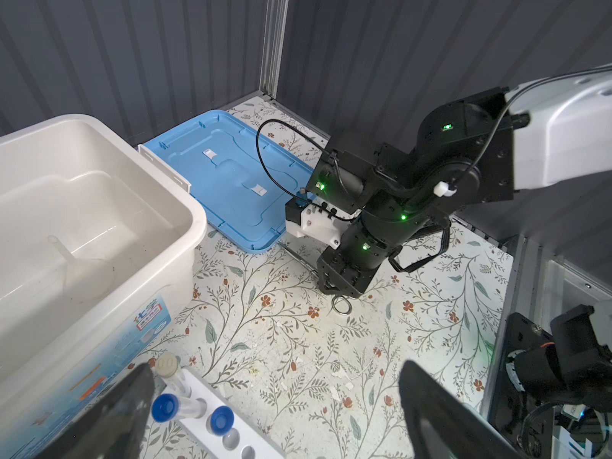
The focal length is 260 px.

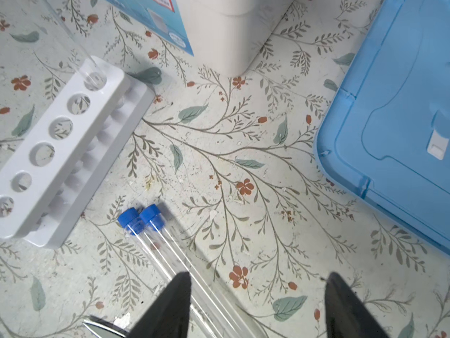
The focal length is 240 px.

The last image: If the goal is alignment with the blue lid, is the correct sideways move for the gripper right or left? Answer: right
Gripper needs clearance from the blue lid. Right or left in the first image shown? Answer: right
